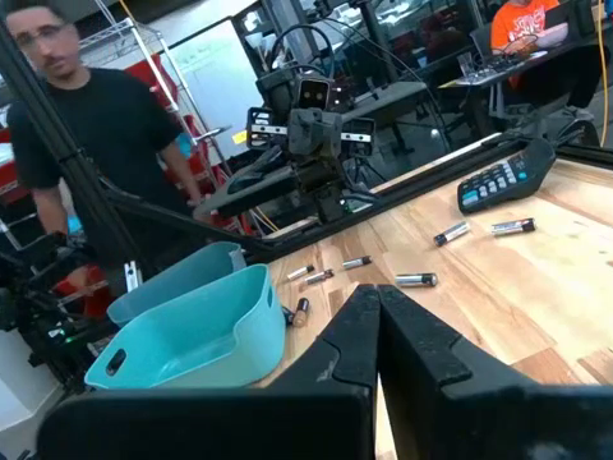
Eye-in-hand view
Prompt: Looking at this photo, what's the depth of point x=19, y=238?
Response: 8.4 ft

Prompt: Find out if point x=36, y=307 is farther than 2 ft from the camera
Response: yep

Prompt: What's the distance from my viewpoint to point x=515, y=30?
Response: 7.9 ft

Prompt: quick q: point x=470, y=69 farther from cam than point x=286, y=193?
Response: yep

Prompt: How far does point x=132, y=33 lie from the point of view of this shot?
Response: 8.2 ft

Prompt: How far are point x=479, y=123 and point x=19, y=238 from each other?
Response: 9.6 ft

